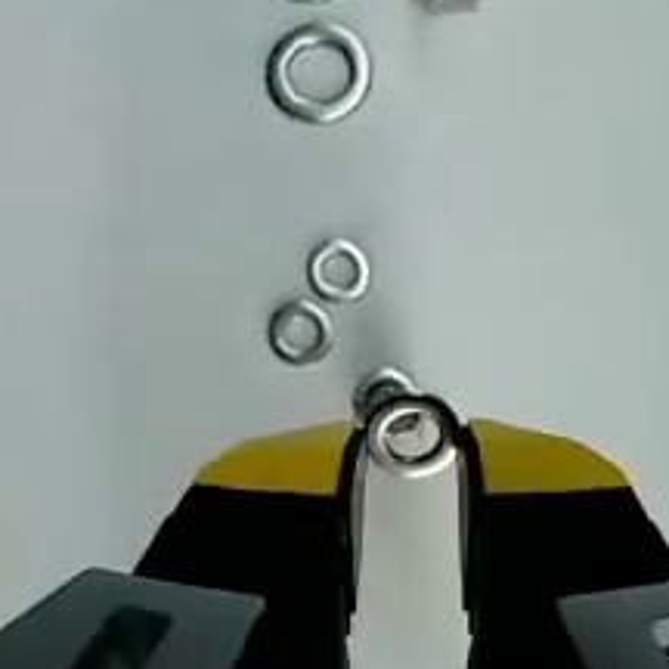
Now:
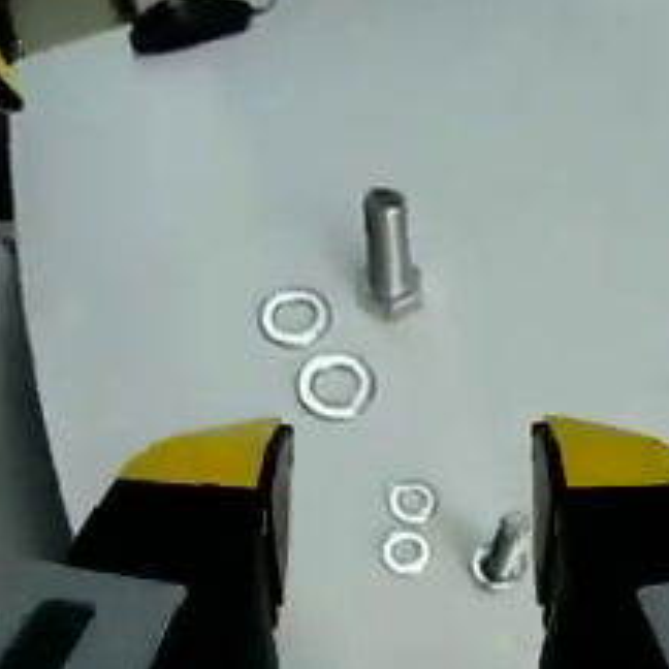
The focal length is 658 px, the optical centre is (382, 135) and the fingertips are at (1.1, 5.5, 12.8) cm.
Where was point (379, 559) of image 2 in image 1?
[268, 328]
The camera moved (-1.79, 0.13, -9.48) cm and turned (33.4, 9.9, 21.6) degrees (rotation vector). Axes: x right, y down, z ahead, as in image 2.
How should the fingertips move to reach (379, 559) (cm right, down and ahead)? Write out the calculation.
Same point in image 1: (268, 328)
Lens distortion: too large to triangulate
Depth by eye ~ 21.4 cm
Right of the camera ~ -0.1 cm
Down from the camera ~ 16.3 cm
From the fingertips = (right, down, depth) - fingertips = (-0.1, 16.3, 21.4) - (1.1, 5.5, 12.8) = (-1.2, 10.8, 8.6) cm
Between the fingers? no
